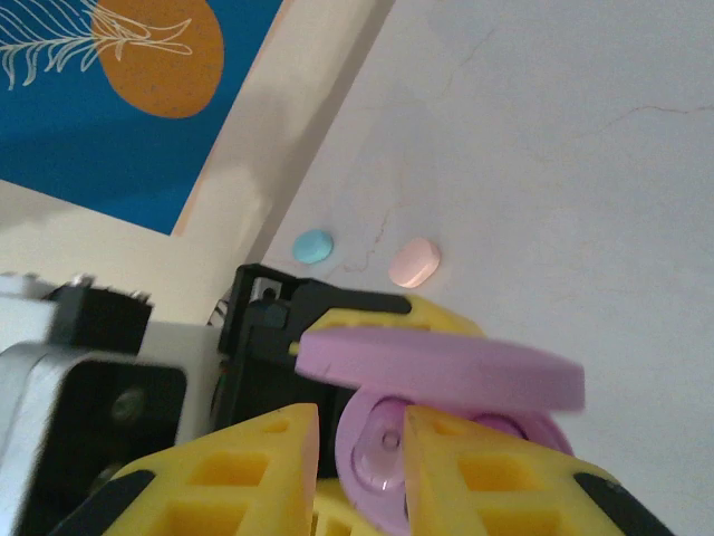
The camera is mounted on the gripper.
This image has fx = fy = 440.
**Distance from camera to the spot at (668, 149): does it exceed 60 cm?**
Nope.

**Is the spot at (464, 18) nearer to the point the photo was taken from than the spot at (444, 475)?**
Nope.

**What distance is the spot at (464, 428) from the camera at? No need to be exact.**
8 cm.

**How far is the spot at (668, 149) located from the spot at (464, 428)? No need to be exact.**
39 cm.

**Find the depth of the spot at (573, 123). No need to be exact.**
42 cm.

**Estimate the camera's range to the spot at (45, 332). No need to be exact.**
11 cm.

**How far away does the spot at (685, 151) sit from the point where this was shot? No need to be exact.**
35 cm.

